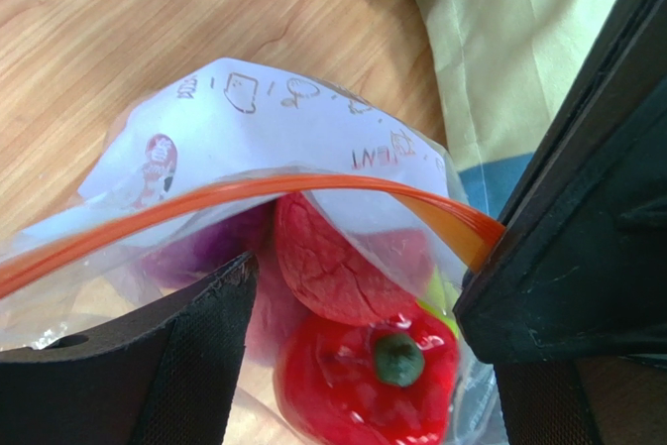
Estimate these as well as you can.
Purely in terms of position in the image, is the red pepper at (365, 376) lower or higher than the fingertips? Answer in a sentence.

In the image, the red pepper at (365, 376) appears lower than the fingertips.

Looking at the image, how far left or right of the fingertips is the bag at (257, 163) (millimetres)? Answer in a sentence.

The horizontal offset in the image from the tool tip to the bag at (257, 163) is 26 millimetres left.

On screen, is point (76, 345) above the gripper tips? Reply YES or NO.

NO.

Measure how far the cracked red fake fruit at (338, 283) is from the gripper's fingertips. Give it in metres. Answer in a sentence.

The distance from the fingertips to the cracked red fake fruit at (338, 283) is 0.020 metres.

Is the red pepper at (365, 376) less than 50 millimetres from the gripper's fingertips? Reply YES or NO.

YES

